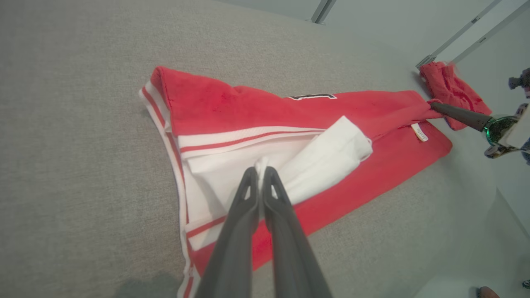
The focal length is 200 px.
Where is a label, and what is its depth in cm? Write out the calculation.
Location: (422, 137)
Opposite edges: (413, 124), (425, 140)
Span in pixels = √((425 − 413)² + (140 − 124)²) = 20 px
Real span ≈ 3.2 cm
Distance = focal length × real span ÷ span in pixels = 200 × 3.2 ÷ 20 = 32.0 cm
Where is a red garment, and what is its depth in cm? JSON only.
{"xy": [451, 90], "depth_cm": 40.6}
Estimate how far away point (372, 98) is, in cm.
29.8
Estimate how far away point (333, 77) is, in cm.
30.4
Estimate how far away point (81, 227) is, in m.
0.120
